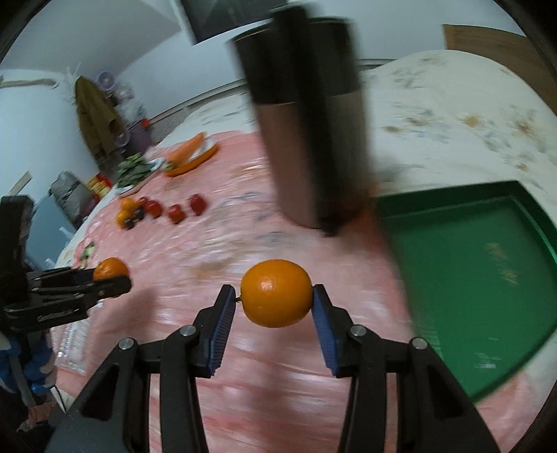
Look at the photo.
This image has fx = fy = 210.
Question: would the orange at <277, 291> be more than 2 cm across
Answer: yes

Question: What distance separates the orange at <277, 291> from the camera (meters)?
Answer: 0.102

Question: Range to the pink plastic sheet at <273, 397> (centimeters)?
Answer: 11.8

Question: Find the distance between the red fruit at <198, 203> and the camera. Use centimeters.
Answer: 32.1

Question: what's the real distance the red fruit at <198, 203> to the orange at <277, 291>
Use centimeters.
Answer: 26.1

